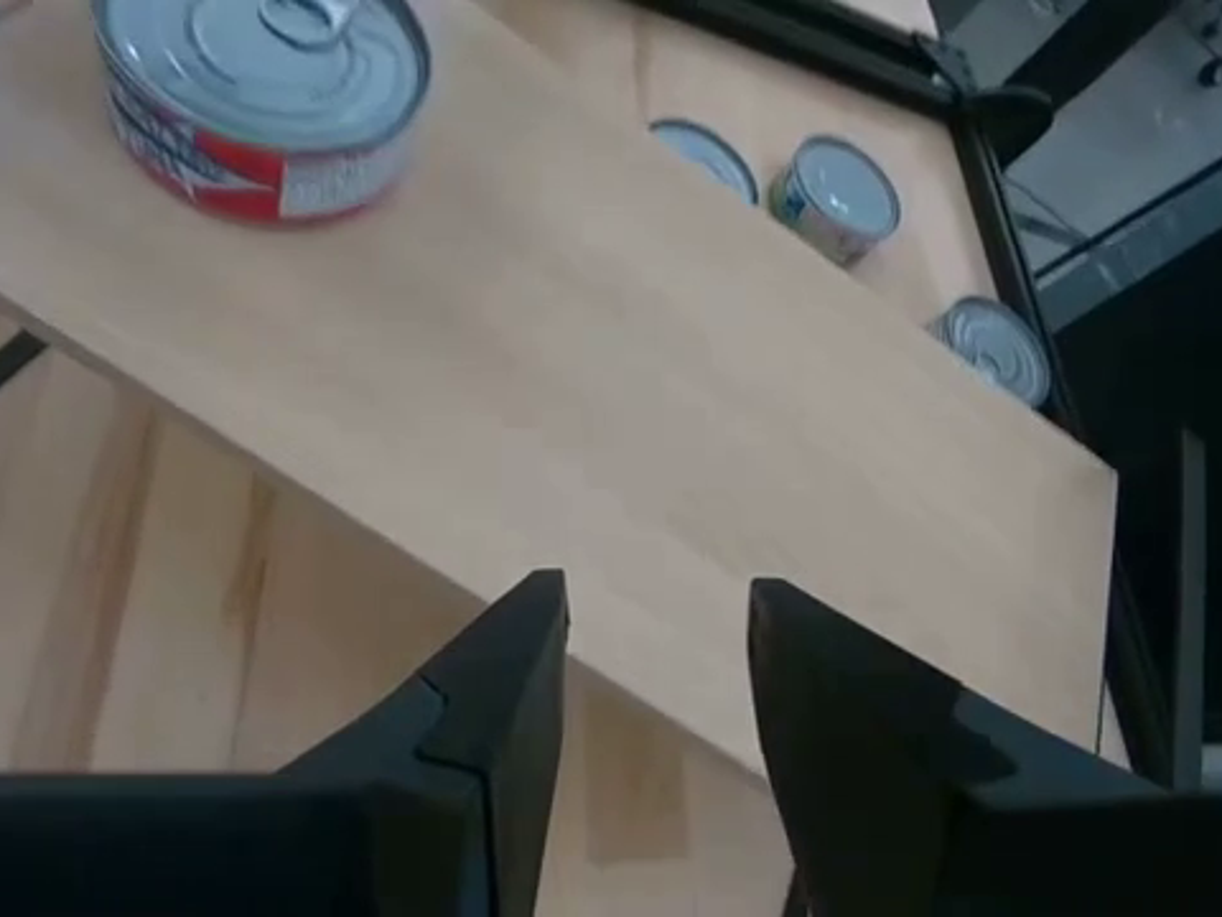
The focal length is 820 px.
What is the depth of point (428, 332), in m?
0.234
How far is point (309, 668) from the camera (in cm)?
32.4
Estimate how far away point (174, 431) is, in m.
0.341
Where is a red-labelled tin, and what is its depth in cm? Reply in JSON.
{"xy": [263, 87], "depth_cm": 20.6}
